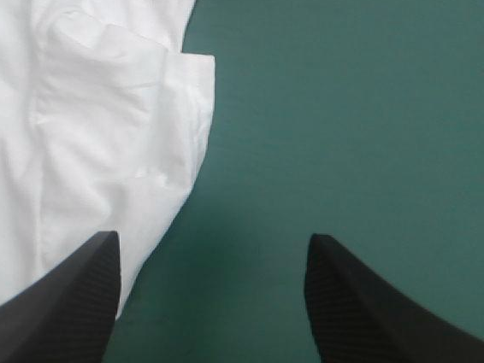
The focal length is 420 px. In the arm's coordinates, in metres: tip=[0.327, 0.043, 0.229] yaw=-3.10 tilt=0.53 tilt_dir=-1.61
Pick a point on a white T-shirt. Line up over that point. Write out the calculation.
White T-shirt: at (74, 108)
Where the gripper would land: (198, 240)
Gap right in the picture ≈ -0.079 m
Gap up in the picture ≈ 0.080 m
Picture right, in the arm's axes = (cos(yaw), sin(yaw)) = (cos(-3.10), sin(-3.10)) = (-0.999, -0.042)
Picture up, in the arm's axes = (-sin(yaw), cos(yaw)) = (0.042, -0.999)
Move = gap right × picture right + gap up × picture up = -0.079 × (-0.999, -0.042) + 0.080 × (0.042, -0.999) = (0.082, -0.077) m
Goal = tip + move = (0.327, 0.043) + (0.082, -0.077) = (0.409, -0.034) m
Distance to move = √(0.082² + (-0.077)²) = 0.112 m
Lined up before moving (within 0.02 m)? 0.112 ≥ 0.02, so no
